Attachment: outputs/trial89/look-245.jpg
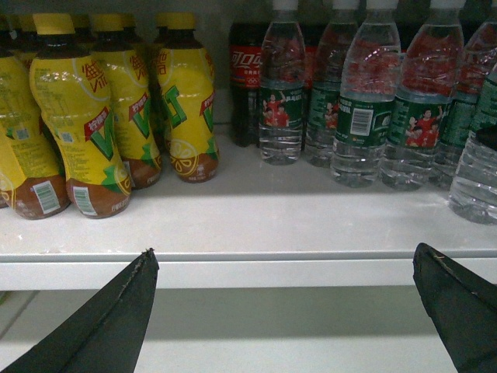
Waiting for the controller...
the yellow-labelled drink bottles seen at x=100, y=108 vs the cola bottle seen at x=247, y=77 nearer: The yellow-labelled drink bottles.
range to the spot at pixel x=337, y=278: 31.1 centimeters.
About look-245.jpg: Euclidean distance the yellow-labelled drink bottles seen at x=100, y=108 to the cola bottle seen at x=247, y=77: 23.0 centimeters.
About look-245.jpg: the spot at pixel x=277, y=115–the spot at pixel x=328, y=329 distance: 35.5 centimeters.
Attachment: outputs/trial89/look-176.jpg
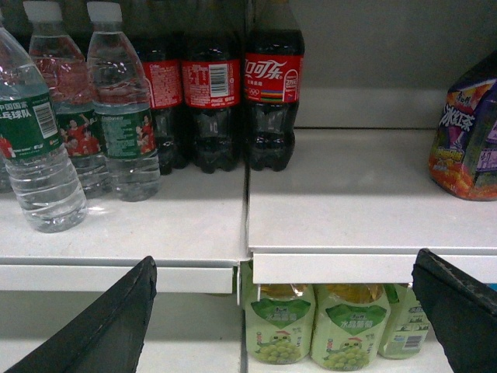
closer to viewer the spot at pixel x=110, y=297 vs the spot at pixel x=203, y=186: The spot at pixel x=110, y=297.
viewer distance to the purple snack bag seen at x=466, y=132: 36.6 centimeters.
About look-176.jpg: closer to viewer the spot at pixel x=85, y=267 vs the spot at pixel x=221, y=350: The spot at pixel x=85, y=267.
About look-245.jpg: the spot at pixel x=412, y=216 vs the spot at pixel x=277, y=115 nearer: The spot at pixel x=412, y=216.
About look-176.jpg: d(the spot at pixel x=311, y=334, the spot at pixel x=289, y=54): 38.2 centimeters.
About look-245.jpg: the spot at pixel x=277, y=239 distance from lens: 32.7 centimeters.
